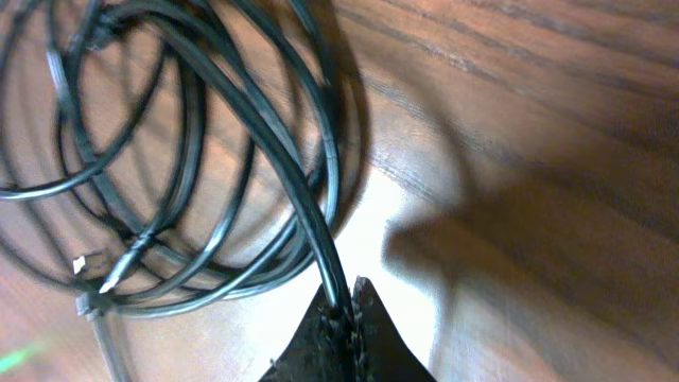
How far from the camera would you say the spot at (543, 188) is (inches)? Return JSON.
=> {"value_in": 3.5}
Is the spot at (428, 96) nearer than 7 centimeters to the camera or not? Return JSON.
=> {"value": false}
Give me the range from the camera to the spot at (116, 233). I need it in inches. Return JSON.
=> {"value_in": 6.7}
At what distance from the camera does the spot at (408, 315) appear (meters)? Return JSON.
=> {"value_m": 0.110}
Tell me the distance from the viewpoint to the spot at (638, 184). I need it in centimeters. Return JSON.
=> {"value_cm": 7.9}
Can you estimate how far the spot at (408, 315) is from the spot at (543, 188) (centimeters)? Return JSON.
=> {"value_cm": 5.5}
